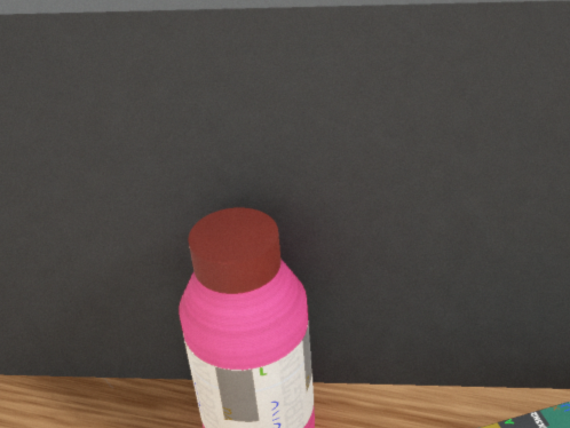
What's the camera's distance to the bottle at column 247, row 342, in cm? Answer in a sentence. The bottle at column 247, row 342 sits 26.0 cm from the camera.
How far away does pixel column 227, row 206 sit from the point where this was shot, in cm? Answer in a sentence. Seen from the camera, pixel column 227, row 206 lies at a depth of 28.3 cm.
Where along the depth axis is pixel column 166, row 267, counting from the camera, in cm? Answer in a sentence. Pixel column 166, row 267 is at a depth of 30.4 cm.
